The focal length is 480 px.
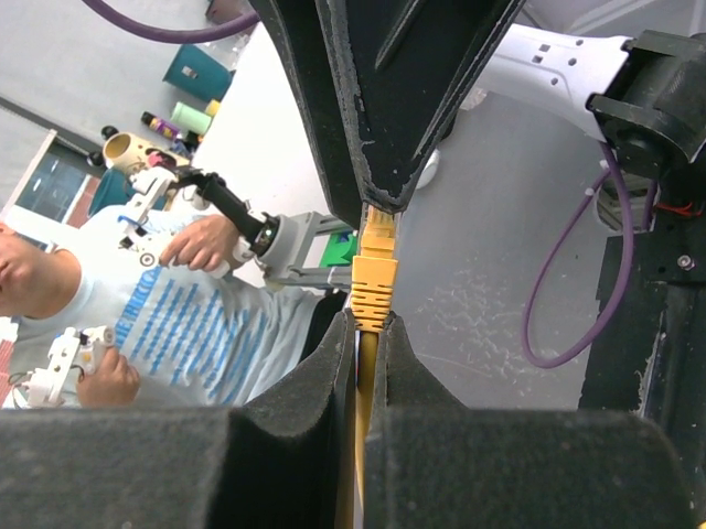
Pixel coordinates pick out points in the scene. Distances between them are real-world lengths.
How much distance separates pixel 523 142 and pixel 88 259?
2.590 feet

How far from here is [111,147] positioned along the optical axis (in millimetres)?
2282

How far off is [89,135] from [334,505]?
9.083 feet

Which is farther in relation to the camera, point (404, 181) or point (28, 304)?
point (28, 304)

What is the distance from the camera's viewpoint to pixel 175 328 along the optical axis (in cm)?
96.5

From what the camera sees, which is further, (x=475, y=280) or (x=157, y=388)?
(x=157, y=388)

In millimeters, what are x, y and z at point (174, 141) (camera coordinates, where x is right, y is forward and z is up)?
(-904, 2510, 628)

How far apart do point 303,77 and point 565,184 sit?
446 millimetres

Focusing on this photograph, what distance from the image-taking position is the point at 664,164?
0.322m

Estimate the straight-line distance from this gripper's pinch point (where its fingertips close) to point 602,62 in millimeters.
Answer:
302

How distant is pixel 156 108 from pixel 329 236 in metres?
1.965

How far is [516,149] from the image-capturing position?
0.612 m

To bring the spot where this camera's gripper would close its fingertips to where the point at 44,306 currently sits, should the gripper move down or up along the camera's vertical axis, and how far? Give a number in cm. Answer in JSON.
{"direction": "down", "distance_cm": 5.5}

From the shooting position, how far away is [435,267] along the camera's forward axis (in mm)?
655

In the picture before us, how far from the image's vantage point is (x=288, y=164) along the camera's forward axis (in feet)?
6.037

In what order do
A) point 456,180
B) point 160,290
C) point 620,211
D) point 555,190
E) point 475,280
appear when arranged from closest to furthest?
point 620,211, point 555,190, point 475,280, point 456,180, point 160,290

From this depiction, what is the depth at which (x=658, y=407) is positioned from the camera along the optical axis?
1.146 feet

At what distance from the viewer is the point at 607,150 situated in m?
0.371

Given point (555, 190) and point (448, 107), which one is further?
point (555, 190)

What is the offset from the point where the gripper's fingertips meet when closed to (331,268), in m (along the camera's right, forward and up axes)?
(-0.043, 0.715, 0.011)

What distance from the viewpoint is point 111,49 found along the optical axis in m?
2.457

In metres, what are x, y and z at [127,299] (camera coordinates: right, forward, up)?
(-0.422, 0.933, -0.065)

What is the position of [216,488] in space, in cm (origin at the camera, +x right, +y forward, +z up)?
(-0.9, 3.2, -1.5)

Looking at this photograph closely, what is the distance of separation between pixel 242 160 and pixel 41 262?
4.819ft

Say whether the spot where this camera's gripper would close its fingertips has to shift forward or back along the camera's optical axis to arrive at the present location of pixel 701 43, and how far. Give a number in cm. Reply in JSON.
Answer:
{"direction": "forward", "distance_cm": 14.5}

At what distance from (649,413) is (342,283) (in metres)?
0.536

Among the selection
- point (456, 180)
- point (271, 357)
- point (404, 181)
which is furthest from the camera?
point (271, 357)
